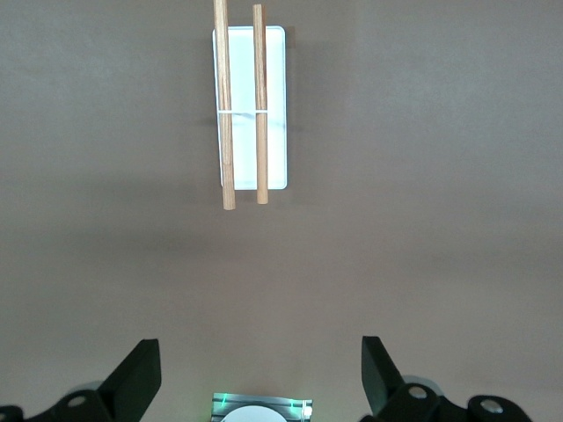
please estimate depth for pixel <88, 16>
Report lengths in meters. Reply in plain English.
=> In camera coordinates, pixel <88, 16> has a depth of 0.491 meters.
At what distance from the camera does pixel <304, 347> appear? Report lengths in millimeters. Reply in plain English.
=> From the viewpoint of this photo, pixel <304, 347> is 630 millimeters away.
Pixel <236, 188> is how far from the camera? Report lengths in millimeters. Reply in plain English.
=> The camera is separated from pixel <236, 188> by 552 millimeters.
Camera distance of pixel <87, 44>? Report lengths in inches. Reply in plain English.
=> Pixel <87, 44> appears at a camera distance of 19.7 inches.
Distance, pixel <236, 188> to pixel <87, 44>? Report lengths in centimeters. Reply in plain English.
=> Taking depth into account, pixel <236, 188> and pixel <87, 44> are 30.5 centimeters apart.
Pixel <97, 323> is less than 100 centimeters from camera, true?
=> Yes.
